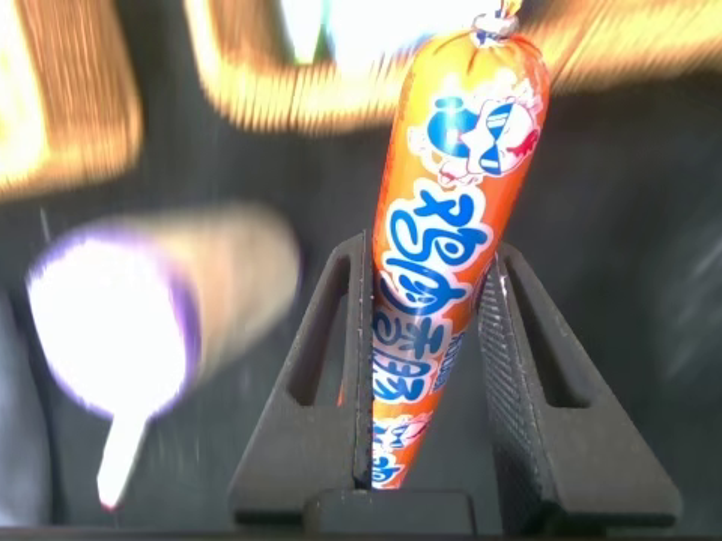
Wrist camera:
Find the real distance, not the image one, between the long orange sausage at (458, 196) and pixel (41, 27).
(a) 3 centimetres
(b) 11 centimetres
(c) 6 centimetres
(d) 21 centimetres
d
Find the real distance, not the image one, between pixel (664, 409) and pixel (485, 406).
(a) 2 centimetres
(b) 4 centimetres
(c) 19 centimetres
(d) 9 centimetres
d
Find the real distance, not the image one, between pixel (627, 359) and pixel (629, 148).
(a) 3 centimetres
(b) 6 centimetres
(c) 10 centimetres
c
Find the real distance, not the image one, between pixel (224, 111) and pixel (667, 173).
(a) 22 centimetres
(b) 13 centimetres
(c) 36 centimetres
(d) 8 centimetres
a
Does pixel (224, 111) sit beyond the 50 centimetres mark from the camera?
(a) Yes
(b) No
b
